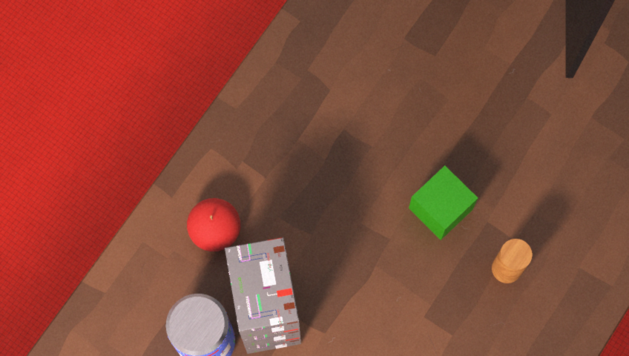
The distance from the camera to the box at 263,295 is 4.4 ft.
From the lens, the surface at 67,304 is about 4.9 ft away.
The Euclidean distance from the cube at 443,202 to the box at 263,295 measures 0.8 ft.
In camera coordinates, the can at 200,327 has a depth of 4.5 ft.
